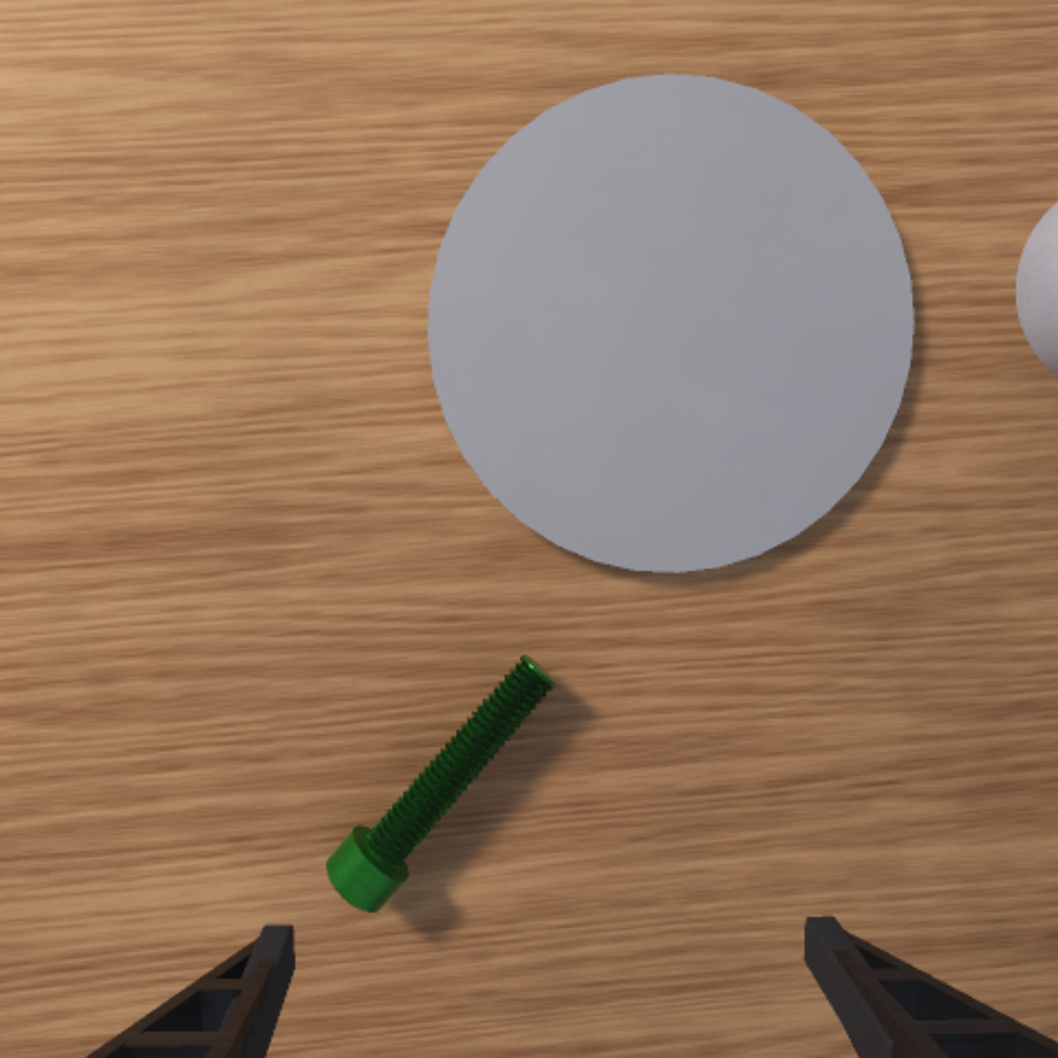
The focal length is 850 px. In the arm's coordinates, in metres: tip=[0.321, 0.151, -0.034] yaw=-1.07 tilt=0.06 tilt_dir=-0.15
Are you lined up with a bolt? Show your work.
Bolt: pixel (411, 818)
Spot straight below the gripper: (520, 805)
Error right in the image ≈ -0.023 m
Error up in the image ≈ 0.004 m
Image right, in the arm's axes = (cos(yaw), sin(yaw)) = (cos(-1.07), sin(-1.07)) = (0.480, -0.877)
Image up, in the arm's axes = (-sin(yaw), cos(yaw)) = (0.877, 0.480)
Move = error right × image right + error up × image up = -0.023 × (0.480, -0.877) + 0.004 × (0.877, 0.480) = (-0.008, 0.022) m
New position = tip + move = (0.321, 0.151) + (-0.008, 0.022) = (0.313, 0.173) m
Length of the move = √((-0.008)² + 0.022²) = 0.023 m
Lined up (within 0.02 m)? 0.023 ≥ 0.02, so no
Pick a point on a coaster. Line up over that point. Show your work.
Coaster: pixel (671, 322)
Spot straight below the gripper: (520, 805)
Error right in the image ≈ 0.033 m
Error up in the image ≈ 0.106 m
Image right, in the arm's axes = (cos(yaw), sin(yaw)) = (cos(-1.07), sin(-1.07)) = (0.480, -0.877)
Image up, in the arm's axes = (-sin(yaw), cos(yaw)) = (0.877, 0.480)
Move = error right × image right + error up × image up = 0.033 × (0.480, -0.877) + 0.106 × (0.877, 0.480) = (0.109, 0.022) m
New position = tip + move = (0.321, 0.151) + (0.109, 0.022) = (0.430, 0.173) m
Length of the move = √(0.109² + 0.022²) = 0.111 m
Lined up before the move (within 0.02 m)? 0.111 ≥ 0.02, so no
